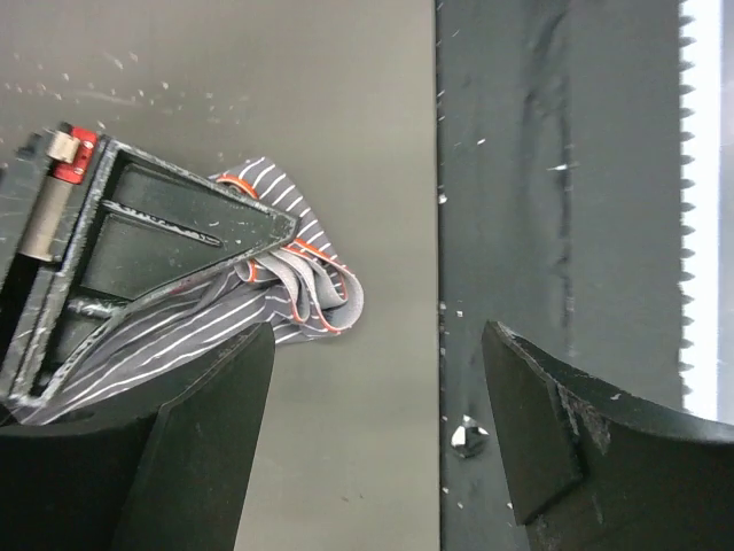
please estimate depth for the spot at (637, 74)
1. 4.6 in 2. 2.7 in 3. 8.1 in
3
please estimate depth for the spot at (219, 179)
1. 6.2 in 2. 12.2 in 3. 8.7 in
3
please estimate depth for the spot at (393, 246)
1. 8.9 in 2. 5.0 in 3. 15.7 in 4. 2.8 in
1
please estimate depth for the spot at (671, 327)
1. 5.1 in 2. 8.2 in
2
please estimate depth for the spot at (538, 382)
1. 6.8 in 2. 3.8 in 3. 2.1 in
2
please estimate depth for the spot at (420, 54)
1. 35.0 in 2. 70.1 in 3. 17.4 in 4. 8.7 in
4
